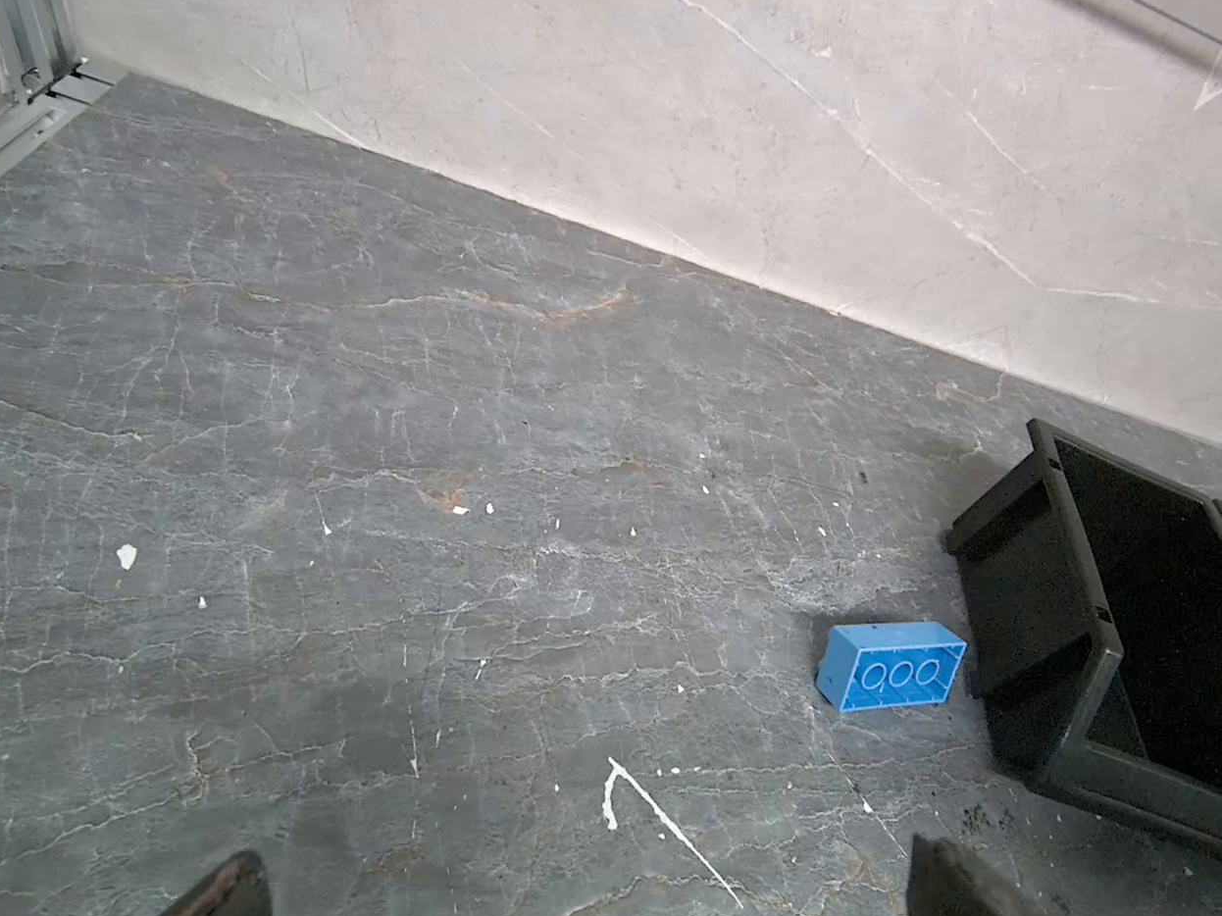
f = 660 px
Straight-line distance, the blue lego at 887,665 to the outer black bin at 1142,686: 18.7 cm.
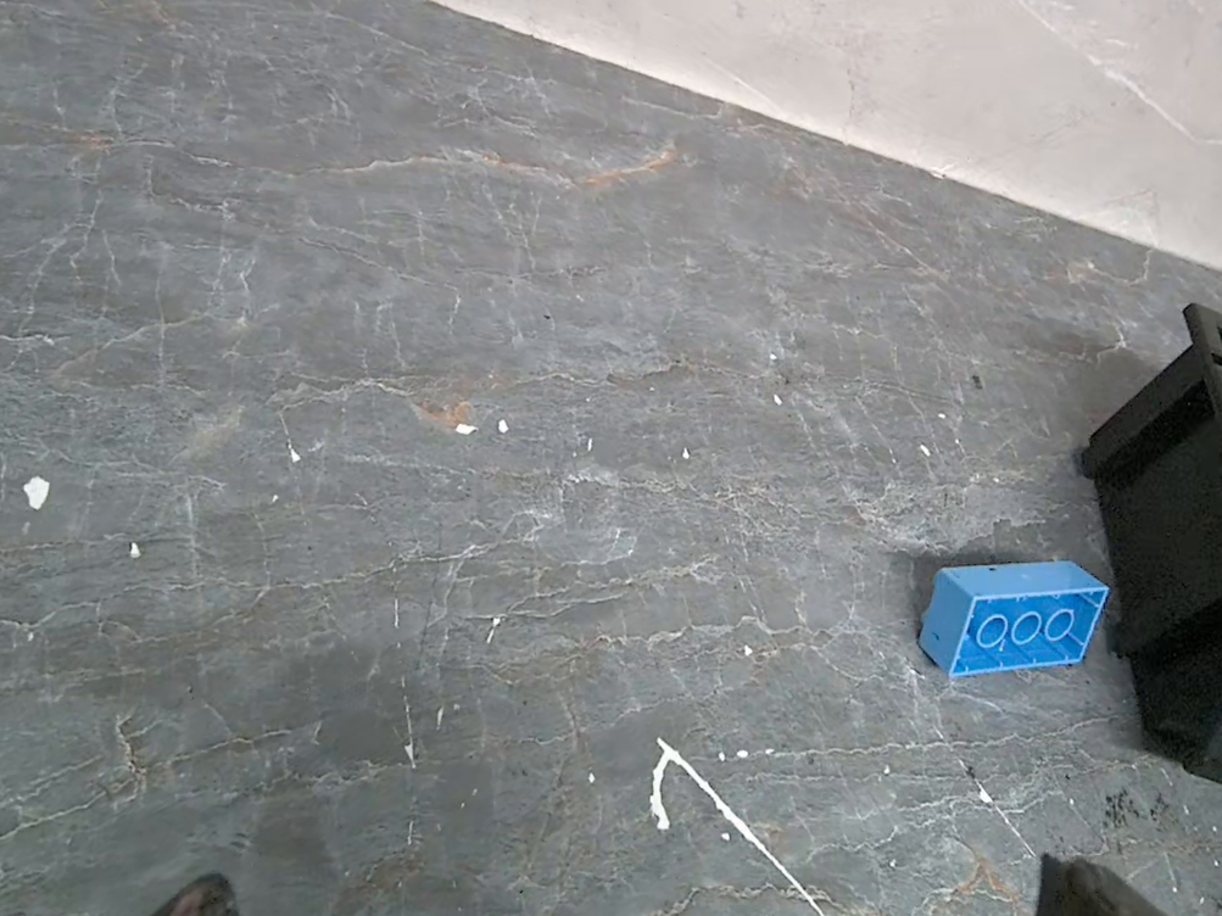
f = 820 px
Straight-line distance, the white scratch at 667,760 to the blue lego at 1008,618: 13.5 cm.
